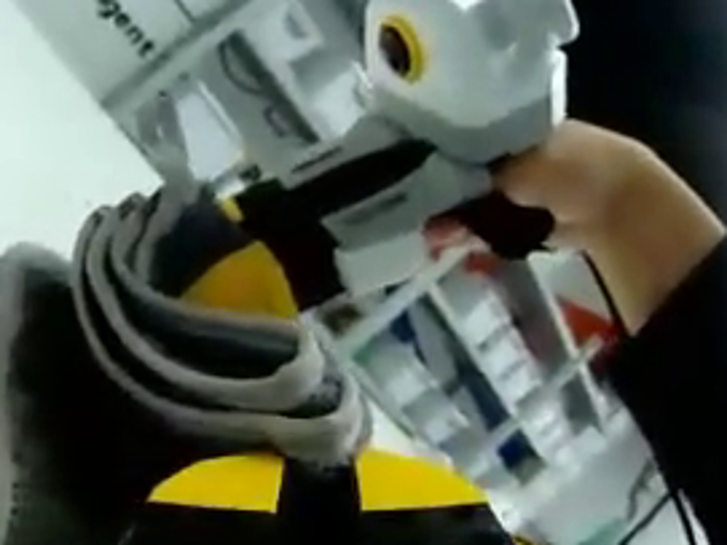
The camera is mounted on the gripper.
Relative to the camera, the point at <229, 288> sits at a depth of 0.21 m.
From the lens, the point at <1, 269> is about 0.18 m away.
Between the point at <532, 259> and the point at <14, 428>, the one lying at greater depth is the point at <532, 259>.
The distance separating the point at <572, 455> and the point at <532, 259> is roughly 2.35 m.
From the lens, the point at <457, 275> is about 3.14 m away.
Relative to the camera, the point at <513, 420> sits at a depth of 3.45 m.
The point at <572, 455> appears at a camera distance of 4.46 m.
